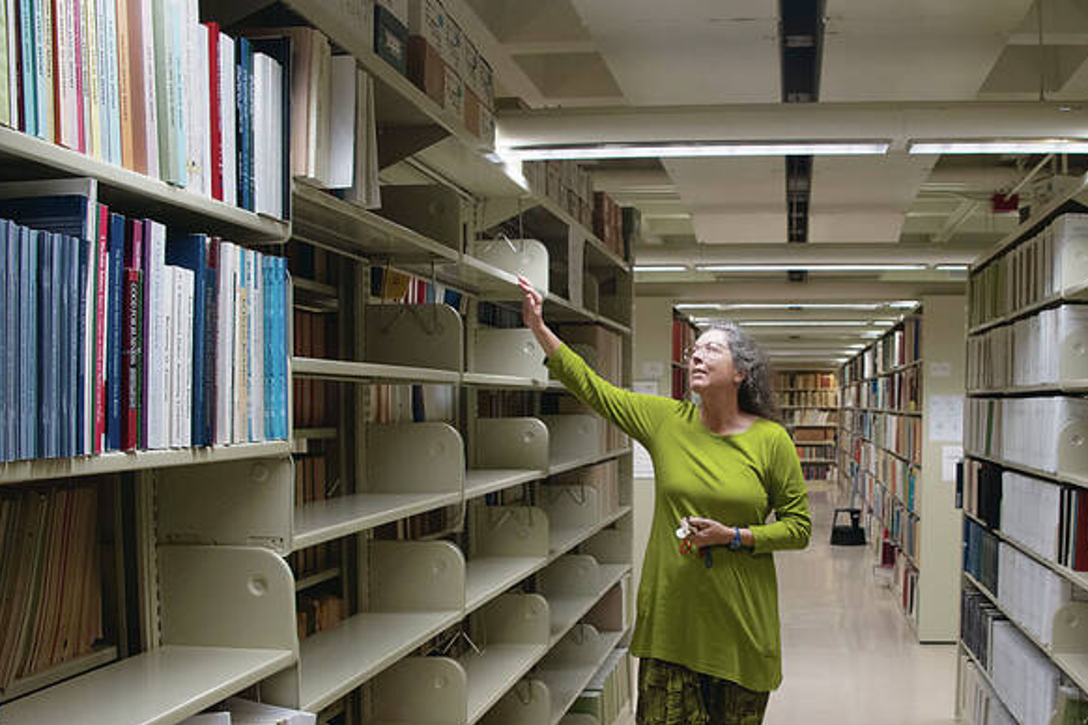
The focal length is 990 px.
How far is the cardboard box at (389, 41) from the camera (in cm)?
199.8
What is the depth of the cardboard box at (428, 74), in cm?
215.8
